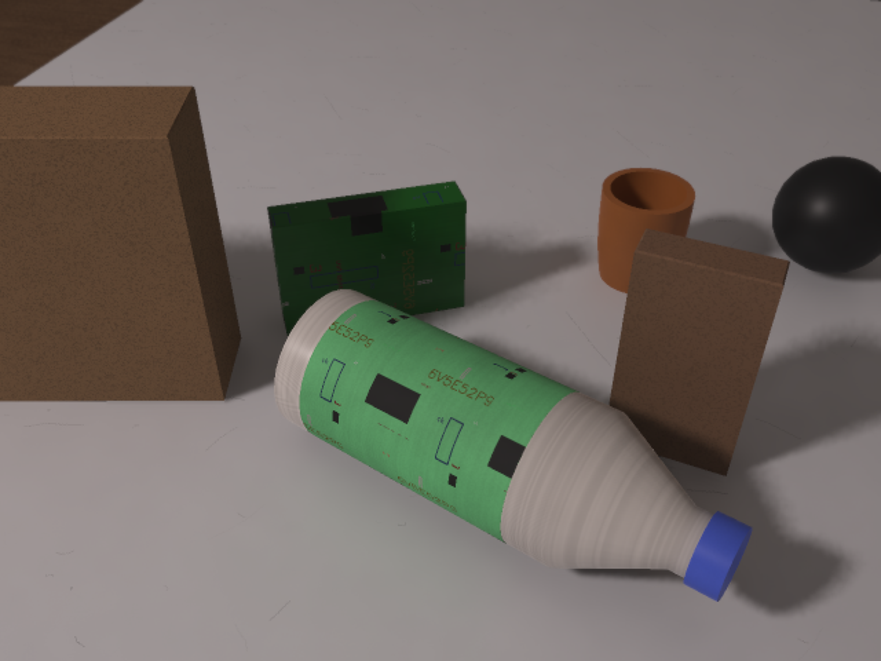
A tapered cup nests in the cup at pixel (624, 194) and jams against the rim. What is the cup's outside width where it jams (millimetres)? approx. 42 millimeters
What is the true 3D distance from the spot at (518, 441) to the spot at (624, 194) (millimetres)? approx. 228 millimeters
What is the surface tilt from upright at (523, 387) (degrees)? approx. 83 deg
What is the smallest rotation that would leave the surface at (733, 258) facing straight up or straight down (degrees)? approx. 0 deg
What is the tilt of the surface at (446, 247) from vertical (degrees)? approx. 0 deg
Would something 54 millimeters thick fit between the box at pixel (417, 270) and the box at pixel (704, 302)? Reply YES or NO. YES
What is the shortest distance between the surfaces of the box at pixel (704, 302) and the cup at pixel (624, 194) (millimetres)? approx. 96 millimeters
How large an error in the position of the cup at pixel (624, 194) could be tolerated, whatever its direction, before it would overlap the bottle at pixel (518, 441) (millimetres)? approx. 131 millimeters
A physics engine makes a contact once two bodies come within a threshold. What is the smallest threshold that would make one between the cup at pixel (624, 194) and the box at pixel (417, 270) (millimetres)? approx. 81 millimeters
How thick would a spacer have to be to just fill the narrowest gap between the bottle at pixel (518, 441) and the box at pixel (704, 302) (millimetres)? approx. 25 millimeters
